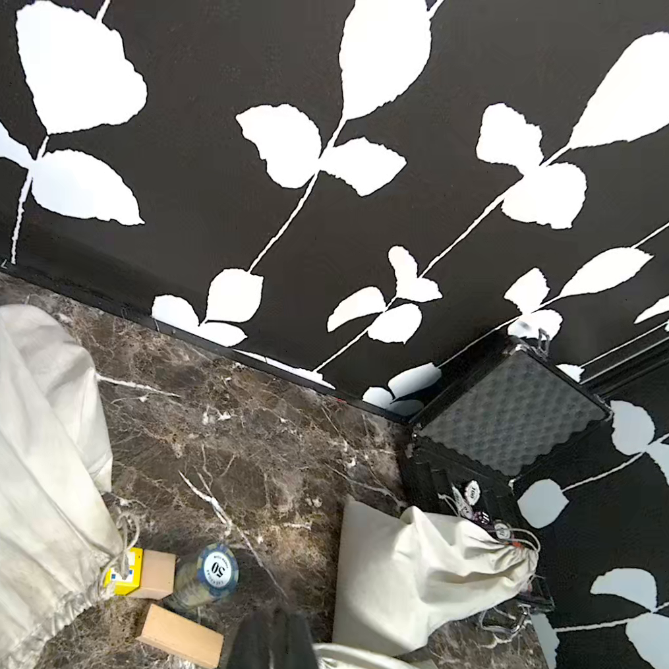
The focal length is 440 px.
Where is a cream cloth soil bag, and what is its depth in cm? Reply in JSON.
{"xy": [425, 569], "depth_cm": 49.9}
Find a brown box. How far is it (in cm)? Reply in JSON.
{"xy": [157, 561], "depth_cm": 37.7}
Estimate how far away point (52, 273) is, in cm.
50.9
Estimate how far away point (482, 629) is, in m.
0.645
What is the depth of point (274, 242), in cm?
50.8
